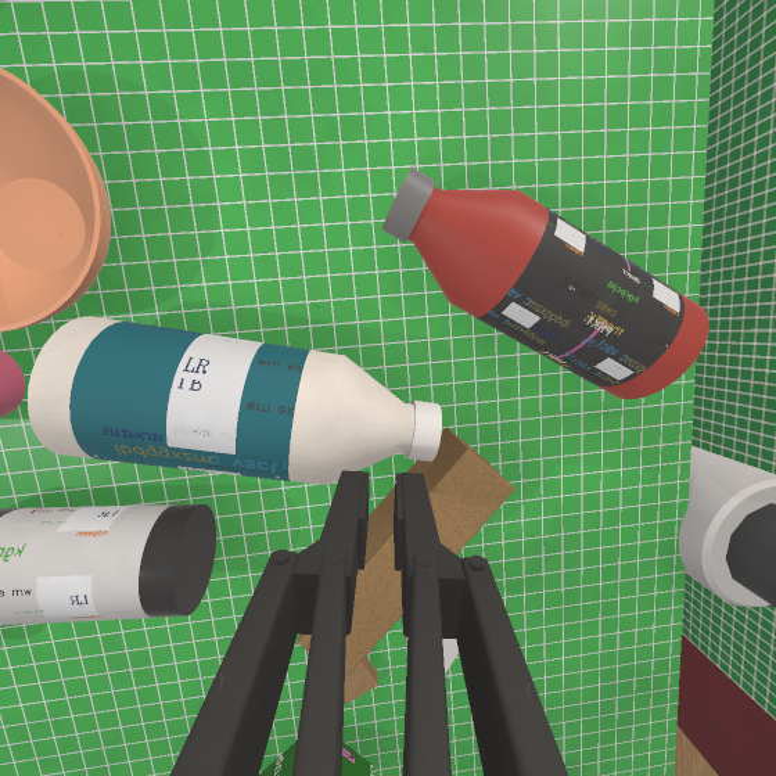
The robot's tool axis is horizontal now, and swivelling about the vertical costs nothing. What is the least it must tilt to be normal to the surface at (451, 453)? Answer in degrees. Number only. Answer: 0
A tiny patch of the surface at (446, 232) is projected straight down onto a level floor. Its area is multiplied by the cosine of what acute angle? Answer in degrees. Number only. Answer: 35
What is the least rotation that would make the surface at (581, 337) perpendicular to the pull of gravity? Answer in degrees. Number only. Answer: 39
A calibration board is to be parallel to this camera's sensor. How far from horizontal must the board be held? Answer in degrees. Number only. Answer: 10
